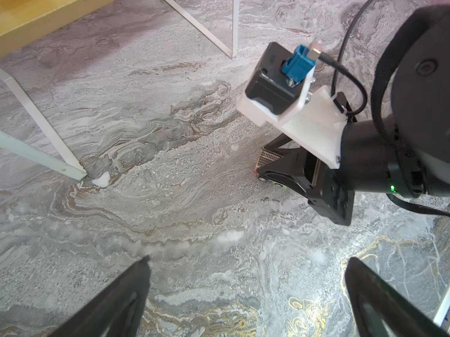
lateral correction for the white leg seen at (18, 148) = left
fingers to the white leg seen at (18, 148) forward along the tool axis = 102 millimeters
